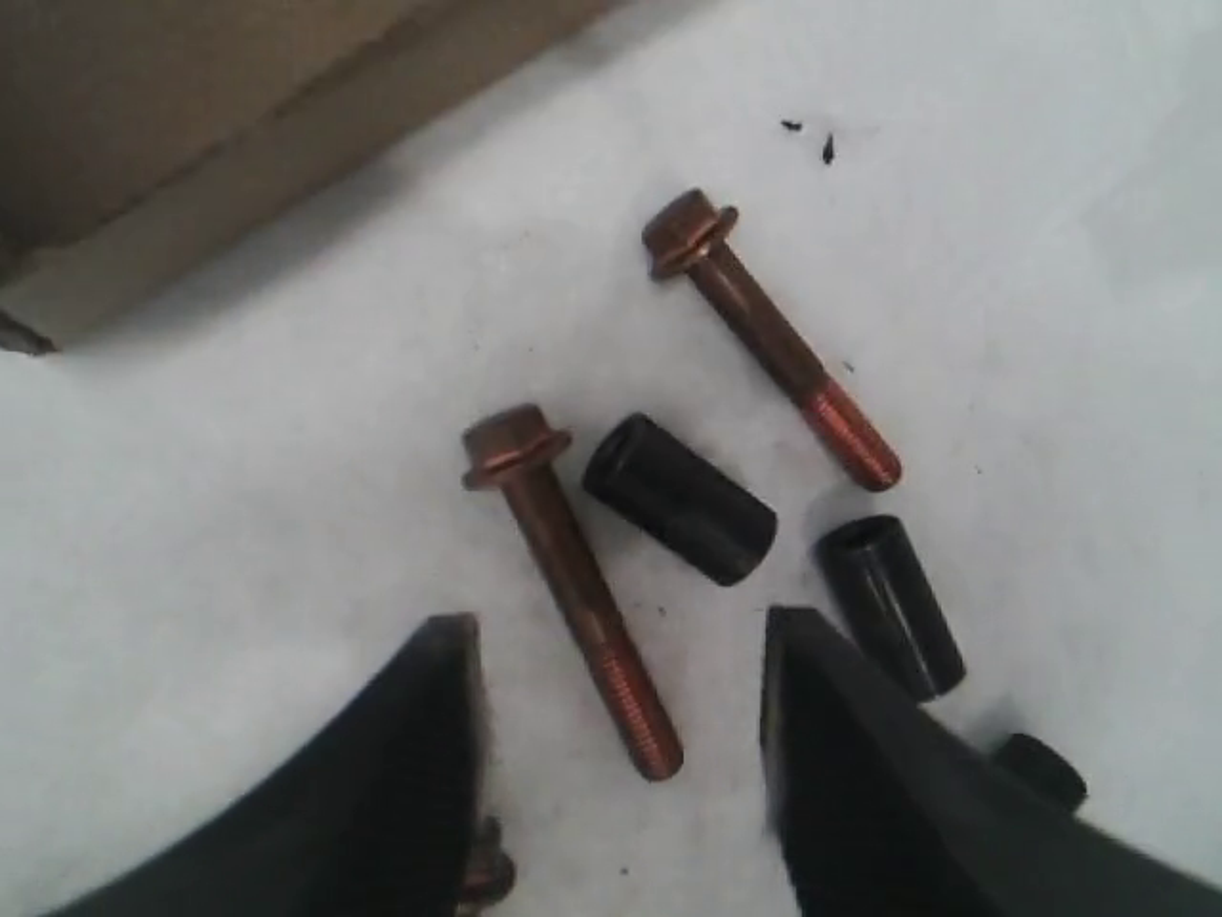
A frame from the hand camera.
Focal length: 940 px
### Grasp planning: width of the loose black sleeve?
0.017 m.

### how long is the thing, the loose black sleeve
0.037 m.

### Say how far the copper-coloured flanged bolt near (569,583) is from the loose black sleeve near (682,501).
0.025 m.

